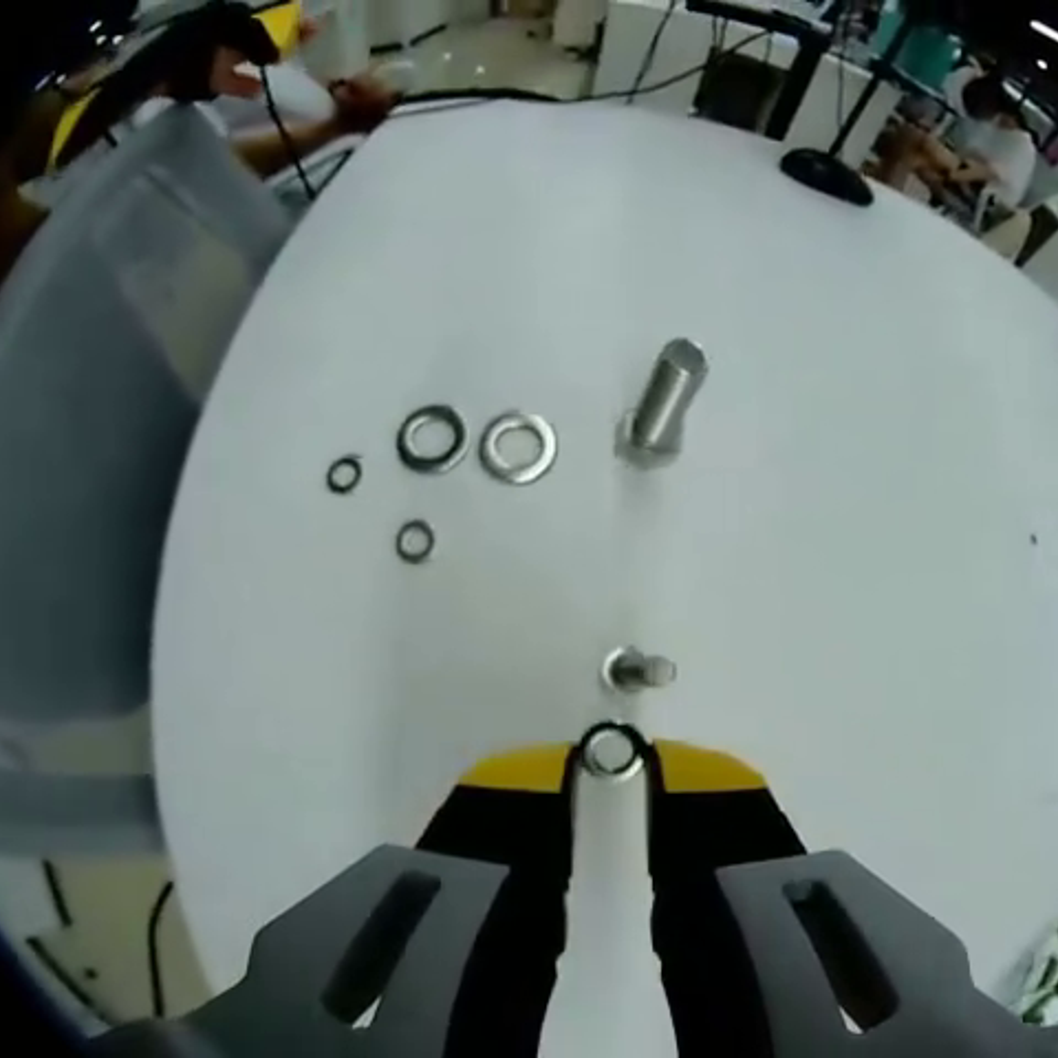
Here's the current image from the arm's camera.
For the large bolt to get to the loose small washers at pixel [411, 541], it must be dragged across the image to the left.
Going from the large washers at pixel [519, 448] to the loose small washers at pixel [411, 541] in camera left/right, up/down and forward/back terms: 4.4 centimeters left, 4.2 centimeters down and 1.8 centimeters back.
